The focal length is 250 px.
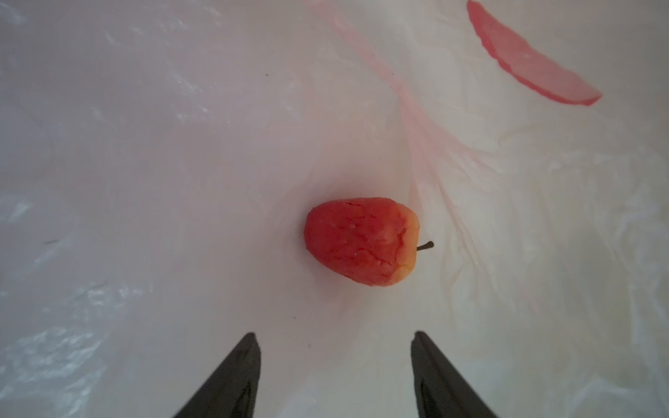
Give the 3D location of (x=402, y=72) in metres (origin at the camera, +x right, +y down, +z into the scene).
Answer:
(0.059, -0.112, 0.215)

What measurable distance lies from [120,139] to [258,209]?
6.5 cm

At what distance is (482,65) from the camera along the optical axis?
1.002 feet

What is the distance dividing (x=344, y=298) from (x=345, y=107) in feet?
0.416

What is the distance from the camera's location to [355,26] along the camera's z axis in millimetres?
182

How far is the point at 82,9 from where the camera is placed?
0.098 m

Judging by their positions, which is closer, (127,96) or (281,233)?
(127,96)

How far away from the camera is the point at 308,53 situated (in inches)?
6.18

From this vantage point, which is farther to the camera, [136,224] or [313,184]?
[313,184]

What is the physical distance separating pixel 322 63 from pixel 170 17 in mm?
84

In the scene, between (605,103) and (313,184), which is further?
(605,103)

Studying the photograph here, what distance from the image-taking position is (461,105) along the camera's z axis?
0.272 metres

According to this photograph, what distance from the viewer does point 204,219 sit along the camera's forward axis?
4.85 inches

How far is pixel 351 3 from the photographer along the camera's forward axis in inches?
7.12

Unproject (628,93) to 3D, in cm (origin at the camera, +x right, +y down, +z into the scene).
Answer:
(40.3, -15.0, 33.5)

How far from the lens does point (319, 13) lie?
0.532 ft

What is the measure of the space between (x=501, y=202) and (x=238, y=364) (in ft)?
0.998

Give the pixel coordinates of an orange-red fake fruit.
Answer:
(360,242)
